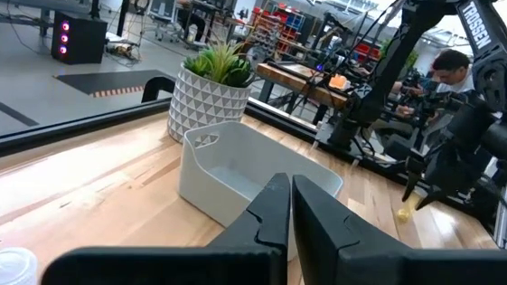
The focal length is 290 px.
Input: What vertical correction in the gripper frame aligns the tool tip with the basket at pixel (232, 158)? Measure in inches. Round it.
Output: Go 5 inches down.
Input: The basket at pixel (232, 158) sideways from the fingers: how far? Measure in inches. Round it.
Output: For the basket at pixel (232, 158): 3 inches left.
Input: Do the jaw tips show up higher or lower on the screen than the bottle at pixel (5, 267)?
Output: In the picture, the jaw tips appear higher than the bottle at pixel (5, 267).
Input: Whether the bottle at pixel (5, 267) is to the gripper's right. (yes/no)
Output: No.
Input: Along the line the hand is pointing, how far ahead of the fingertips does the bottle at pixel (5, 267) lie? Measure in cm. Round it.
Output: It's 4 centimeters.
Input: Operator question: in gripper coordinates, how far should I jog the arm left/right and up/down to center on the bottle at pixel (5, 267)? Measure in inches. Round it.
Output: You'd move 6 inches left and 3 inches down.
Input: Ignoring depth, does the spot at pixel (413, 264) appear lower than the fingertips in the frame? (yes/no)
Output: Yes.
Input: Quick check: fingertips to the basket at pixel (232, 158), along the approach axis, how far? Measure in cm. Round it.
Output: 35 centimeters from the fingertips.
